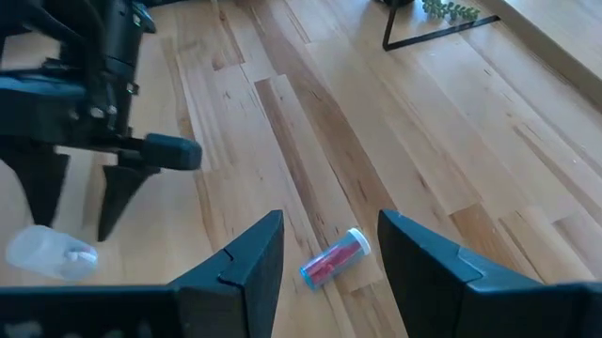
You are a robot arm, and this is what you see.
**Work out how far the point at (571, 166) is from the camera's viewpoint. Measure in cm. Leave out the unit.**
33.4

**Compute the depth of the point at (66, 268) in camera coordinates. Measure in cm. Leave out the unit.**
25.2

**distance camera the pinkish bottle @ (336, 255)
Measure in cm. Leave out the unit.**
26.9

